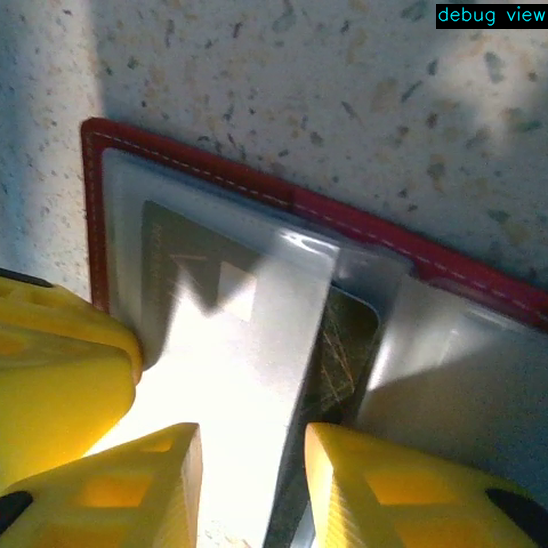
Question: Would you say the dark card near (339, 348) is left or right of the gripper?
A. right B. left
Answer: A

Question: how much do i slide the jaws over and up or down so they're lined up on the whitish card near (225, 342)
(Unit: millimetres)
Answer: Left by 7 millimeters, then up by 17 millimeters.

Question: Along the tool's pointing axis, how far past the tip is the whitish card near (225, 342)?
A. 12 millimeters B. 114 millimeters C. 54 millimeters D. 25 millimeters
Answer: A

